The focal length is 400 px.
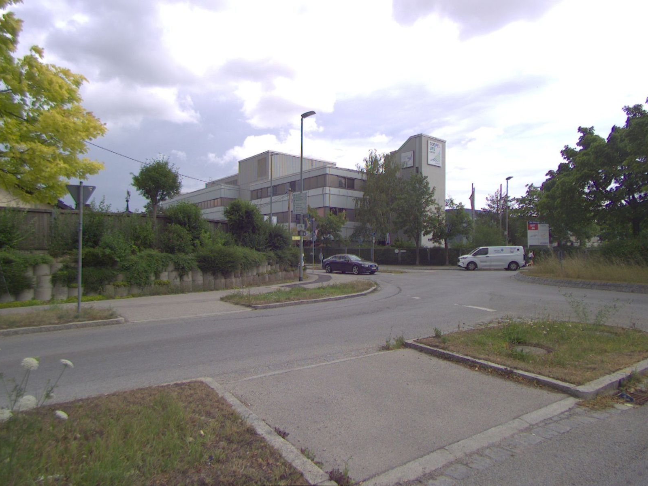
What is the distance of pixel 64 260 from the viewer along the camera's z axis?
44.0 feet

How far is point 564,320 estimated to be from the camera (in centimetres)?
759

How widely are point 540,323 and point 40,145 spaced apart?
1031cm

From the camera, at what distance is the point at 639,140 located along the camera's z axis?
18.1m

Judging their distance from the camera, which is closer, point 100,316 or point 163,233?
point 100,316

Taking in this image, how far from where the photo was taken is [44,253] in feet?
43.2

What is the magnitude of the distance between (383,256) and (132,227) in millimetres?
30385

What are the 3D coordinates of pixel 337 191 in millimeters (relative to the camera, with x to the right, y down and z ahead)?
(1894, -6959, 56423)

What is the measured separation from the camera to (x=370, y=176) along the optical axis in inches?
2040

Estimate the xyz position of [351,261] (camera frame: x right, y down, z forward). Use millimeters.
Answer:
(1876, 1270, 28084)

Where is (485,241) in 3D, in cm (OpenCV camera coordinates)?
(1613, -16, 4090)

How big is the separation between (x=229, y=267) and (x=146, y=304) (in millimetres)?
6318

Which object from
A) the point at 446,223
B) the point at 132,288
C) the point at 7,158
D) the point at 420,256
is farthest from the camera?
the point at 420,256

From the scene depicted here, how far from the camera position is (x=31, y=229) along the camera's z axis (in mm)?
14668

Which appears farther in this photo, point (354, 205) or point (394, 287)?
point (354, 205)

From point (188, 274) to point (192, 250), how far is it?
40.1 inches

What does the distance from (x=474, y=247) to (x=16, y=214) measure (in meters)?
37.5

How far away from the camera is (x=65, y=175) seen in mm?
8816

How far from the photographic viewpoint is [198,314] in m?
8.95

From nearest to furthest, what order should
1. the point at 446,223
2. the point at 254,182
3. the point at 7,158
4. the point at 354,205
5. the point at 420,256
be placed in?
the point at 7,158 → the point at 446,223 → the point at 420,256 → the point at 354,205 → the point at 254,182

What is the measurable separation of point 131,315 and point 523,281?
52.1 feet

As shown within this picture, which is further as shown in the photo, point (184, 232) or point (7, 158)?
point (184, 232)

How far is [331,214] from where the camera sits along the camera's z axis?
151ft
